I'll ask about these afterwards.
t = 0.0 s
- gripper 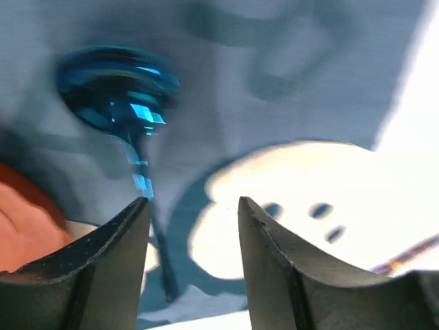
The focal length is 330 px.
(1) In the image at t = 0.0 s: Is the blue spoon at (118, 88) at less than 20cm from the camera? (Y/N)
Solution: Y
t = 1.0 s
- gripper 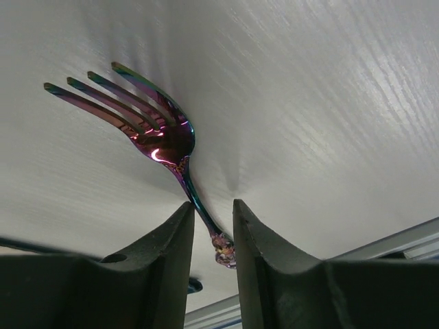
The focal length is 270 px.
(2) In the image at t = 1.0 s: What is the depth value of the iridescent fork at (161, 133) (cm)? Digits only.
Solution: 11.1
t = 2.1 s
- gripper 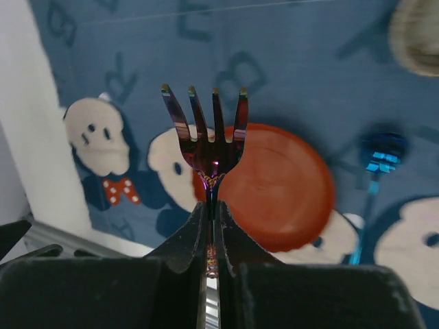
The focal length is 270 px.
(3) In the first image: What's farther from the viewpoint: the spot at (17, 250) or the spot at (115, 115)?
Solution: spot at (17, 250)
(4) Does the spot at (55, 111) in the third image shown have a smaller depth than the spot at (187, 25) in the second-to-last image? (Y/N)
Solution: N
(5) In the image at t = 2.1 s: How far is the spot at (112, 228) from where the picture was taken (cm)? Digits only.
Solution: 50.7
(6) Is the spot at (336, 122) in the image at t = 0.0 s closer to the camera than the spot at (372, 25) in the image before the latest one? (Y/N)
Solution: N
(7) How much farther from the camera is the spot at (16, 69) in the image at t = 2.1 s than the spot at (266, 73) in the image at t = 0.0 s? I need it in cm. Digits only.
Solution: 31.3
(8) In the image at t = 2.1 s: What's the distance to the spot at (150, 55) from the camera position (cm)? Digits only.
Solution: 32.6
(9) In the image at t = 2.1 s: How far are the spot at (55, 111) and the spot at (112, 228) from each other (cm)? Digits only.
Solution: 23.0
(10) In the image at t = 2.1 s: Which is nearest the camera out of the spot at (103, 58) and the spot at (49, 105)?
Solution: spot at (103, 58)
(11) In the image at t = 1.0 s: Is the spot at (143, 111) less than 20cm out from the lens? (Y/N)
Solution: Y
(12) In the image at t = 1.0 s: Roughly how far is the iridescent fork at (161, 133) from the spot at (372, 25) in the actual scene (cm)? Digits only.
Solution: 8.5
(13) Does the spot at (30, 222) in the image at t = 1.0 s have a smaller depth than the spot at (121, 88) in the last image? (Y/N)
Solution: Y
